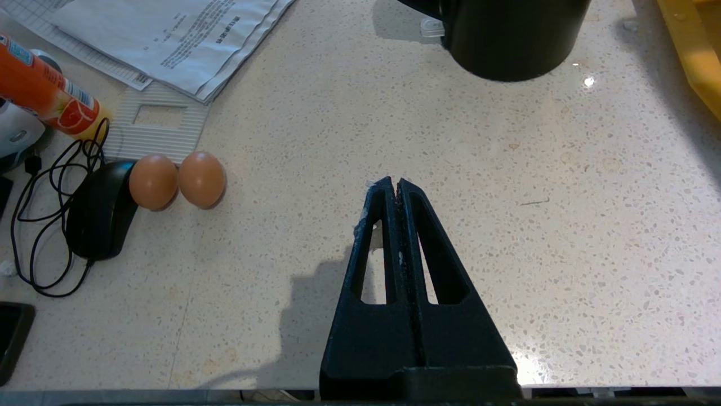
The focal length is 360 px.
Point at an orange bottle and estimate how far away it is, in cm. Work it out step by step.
Location: (50, 96)
Edge pixels: (33, 114), (58, 69)
Size in pixels = sqrt((58 - 33)^2 + (114 - 69)^2) = 51 px
True size ≈ 5.5 cm
Depth = focal length * true size / size in pixels = 360 * 5.5 / 51 = 38.8 cm
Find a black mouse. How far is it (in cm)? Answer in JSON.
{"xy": [101, 208], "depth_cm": 37.7}
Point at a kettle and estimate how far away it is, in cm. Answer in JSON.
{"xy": [510, 34], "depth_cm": 32.6}
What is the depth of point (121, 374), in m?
0.338
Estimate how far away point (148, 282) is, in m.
0.367
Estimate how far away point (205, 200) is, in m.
0.363
